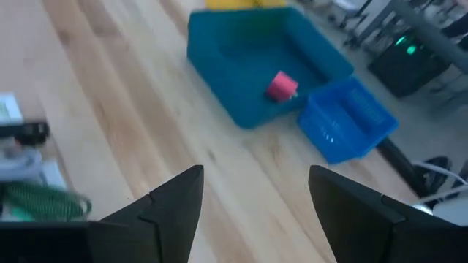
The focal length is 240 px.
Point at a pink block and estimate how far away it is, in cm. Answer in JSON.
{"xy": [281, 90], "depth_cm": 37.7}
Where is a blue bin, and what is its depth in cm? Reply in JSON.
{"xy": [345, 121], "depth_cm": 44.0}
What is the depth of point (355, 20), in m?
3.01
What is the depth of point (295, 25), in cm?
48.1
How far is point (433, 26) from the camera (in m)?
2.24
